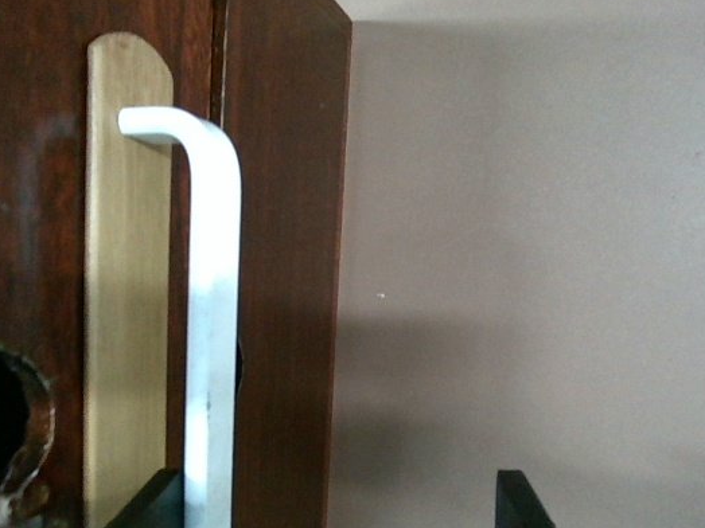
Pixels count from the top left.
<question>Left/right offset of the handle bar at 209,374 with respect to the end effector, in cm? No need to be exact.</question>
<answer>3 to the left</answer>
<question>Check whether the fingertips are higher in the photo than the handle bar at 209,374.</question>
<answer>no</answer>
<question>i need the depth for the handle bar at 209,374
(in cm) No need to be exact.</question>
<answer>14</answer>
